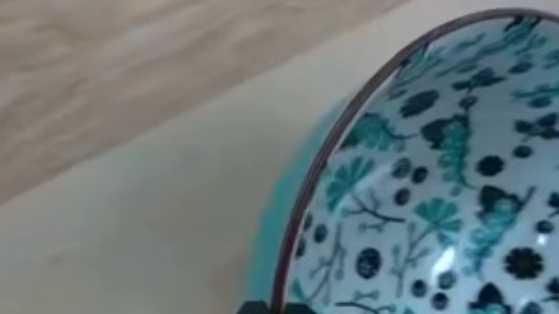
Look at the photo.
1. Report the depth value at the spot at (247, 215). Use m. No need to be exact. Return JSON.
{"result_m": 0.18}
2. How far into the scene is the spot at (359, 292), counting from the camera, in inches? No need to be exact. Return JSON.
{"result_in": 7}
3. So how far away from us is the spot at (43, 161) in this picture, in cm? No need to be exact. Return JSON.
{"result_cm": 15}
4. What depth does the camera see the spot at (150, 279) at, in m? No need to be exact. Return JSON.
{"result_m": 0.16}
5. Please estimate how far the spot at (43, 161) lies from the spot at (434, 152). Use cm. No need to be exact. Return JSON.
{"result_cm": 10}
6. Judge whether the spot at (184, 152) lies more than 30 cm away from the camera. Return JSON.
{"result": false}
